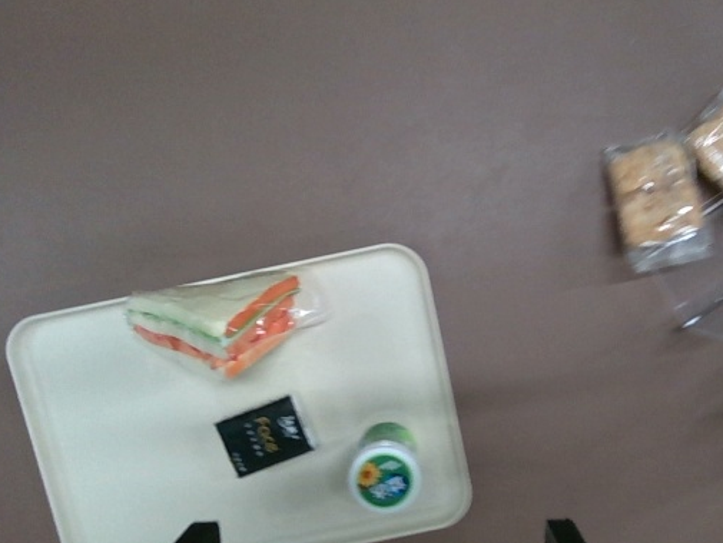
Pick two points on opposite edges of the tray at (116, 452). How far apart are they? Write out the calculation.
Physical size ≈ 39.1 cm
Edges: (38, 462), (449, 378)
Size in the image = √((449 - 38)² + (462 - 378)²) = 419 px
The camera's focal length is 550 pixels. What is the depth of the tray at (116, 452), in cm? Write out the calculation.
Depth = focal length × physical size / size in the image = 550 × 39.1 / 419 = 51.3 cm
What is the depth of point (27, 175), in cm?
48.4
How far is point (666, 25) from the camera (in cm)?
48.0
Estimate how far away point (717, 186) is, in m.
0.493
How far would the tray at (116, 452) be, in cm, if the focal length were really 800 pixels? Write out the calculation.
Depth = focal length × physical size / size in the image = 800 × 39.1 / 419 = 74.7 cm
